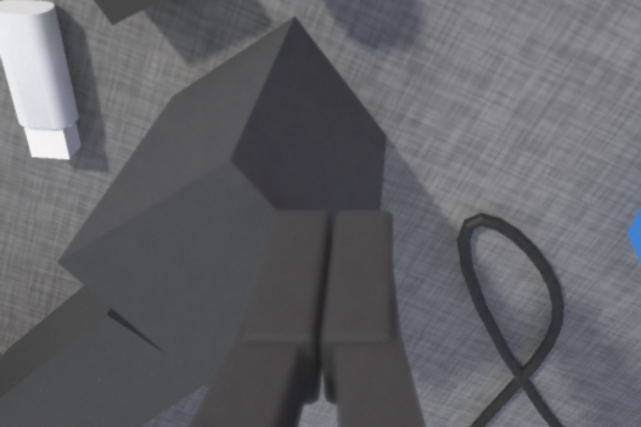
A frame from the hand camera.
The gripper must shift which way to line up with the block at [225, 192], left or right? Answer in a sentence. The block at [225, 192] lies to the gripper's left.
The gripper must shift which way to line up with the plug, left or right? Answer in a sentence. The plug lies to the gripper's left.
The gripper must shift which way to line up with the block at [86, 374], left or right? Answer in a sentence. The block at [86, 374] lies to the gripper's left.
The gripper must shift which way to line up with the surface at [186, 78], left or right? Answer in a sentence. The surface at [186, 78] lies to the gripper's left.
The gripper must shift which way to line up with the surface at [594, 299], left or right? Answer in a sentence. The surface at [594, 299] lies to the gripper's right.
